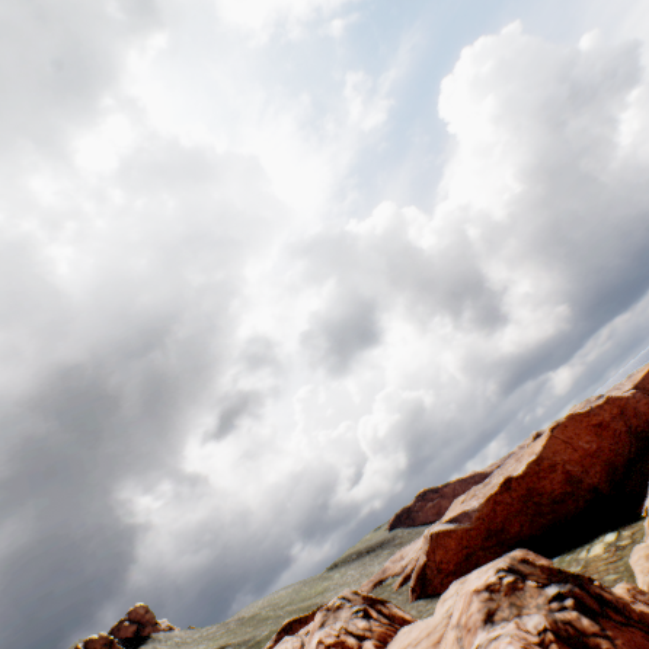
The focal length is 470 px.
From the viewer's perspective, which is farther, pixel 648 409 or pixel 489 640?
pixel 648 409

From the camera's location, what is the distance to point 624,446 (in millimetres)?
64427

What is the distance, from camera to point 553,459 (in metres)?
59.7

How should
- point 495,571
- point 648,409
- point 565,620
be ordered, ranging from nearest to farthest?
point 565,620, point 495,571, point 648,409

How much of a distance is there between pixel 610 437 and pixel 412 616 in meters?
33.9

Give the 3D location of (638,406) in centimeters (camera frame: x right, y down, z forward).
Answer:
(4238, 1041, 6939)

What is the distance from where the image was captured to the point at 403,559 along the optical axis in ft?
259

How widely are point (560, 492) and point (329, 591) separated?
139ft

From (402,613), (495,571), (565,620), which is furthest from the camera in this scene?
(402,613)

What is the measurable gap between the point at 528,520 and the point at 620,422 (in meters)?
19.3

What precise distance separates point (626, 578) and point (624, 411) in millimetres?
35639

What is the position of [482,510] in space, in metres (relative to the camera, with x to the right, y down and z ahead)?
(17.83, 20.82, 58.76)

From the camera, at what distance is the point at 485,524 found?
5852cm

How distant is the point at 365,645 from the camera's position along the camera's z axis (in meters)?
42.3

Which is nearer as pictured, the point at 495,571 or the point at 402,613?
the point at 495,571

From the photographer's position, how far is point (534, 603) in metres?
25.8

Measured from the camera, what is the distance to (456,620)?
29.2 m

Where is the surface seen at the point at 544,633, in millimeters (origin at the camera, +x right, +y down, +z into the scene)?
(9514, 13335, 23268)

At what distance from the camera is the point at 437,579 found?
190 ft

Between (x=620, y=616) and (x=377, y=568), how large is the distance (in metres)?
64.1

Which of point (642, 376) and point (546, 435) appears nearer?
point (546, 435)

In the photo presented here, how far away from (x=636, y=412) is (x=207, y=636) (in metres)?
75.2

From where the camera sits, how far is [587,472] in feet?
198
